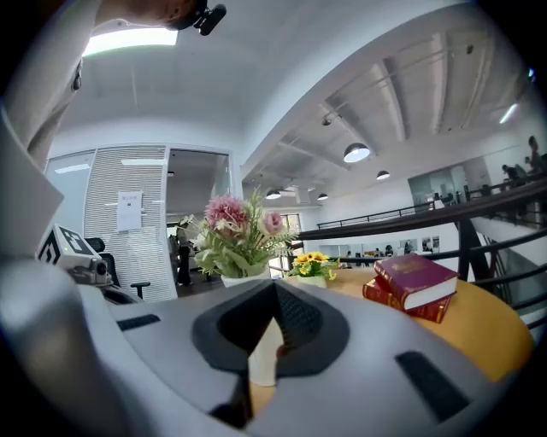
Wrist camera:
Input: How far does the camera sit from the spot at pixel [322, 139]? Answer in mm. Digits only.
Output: 3375
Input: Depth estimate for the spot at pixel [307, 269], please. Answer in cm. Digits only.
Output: 45.6
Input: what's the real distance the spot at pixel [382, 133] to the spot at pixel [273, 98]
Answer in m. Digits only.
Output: 4.145
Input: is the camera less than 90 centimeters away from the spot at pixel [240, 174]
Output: no
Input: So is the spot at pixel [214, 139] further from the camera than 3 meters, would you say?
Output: no
